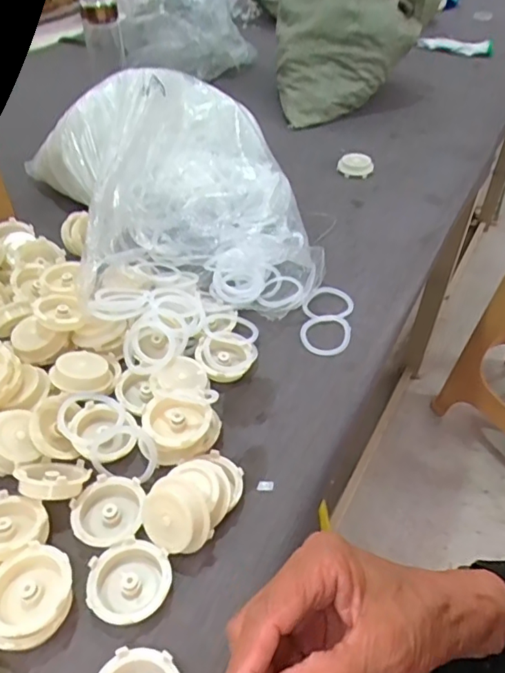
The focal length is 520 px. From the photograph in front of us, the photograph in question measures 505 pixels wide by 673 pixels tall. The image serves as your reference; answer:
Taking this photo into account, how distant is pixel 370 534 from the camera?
1144 millimetres

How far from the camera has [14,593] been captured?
1.195 ft

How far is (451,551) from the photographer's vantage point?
3.651 ft

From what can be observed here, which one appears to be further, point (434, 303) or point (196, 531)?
point (434, 303)

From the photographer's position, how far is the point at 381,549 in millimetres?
1118

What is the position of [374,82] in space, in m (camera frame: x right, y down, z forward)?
(0.258, -0.537, 1.107)

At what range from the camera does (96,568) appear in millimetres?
382

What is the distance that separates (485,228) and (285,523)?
6.901 feet

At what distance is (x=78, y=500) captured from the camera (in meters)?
0.427

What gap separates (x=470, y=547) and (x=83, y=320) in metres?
0.999

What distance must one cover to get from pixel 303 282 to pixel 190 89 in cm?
36.2

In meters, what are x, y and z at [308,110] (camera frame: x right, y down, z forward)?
(0.113, -0.453, 1.052)

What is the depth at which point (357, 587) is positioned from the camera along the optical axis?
26.3cm

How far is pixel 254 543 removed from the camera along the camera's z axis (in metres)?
0.415

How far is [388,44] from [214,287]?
0.758 metres

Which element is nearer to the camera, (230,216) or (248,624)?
(248,624)

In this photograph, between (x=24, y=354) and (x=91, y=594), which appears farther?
(x=24, y=354)

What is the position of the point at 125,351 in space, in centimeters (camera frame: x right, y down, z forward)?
(-12.8, 1.5, 53.1)

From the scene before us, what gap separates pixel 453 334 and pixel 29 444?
1.481 m

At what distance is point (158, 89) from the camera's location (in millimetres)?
716

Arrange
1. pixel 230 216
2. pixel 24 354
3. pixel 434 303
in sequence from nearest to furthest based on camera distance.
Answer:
1. pixel 24 354
2. pixel 230 216
3. pixel 434 303

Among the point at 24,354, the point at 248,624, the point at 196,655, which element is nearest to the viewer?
the point at 248,624

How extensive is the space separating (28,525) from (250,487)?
180 millimetres
